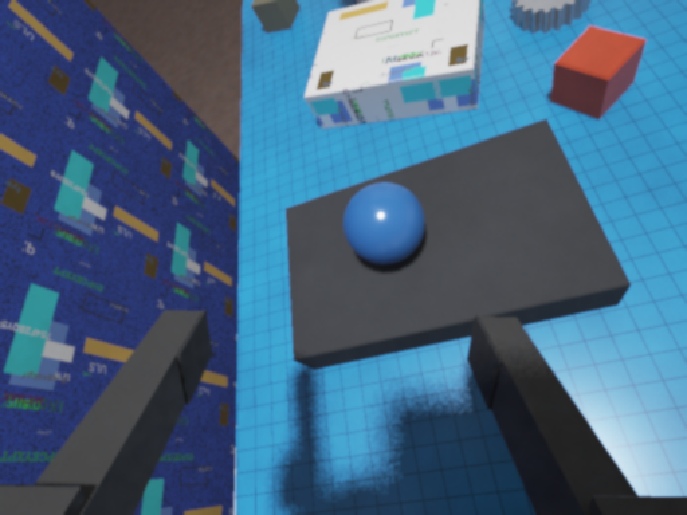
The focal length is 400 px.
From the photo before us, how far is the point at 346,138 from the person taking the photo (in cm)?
29.9

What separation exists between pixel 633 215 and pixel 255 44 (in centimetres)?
36.3

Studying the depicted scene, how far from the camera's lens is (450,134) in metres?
0.265

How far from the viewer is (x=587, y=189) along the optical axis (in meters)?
0.216

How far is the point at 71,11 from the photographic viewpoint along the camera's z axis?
0.547 m

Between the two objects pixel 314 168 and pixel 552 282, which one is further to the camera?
pixel 314 168

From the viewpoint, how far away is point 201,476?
549 mm

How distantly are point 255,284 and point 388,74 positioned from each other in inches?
6.49

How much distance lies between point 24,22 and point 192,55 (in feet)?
6.364

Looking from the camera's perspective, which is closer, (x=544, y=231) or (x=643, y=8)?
(x=544, y=231)

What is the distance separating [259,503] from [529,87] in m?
0.293

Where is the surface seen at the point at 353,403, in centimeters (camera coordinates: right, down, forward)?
(0.5, 7.8, 21.4)

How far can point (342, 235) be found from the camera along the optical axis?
228 millimetres

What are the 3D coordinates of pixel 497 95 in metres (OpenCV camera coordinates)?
(0.101, -0.107, 0.264)

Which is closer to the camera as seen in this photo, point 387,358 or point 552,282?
point 552,282

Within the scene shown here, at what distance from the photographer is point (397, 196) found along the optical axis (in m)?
0.181

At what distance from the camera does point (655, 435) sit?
0.163 m
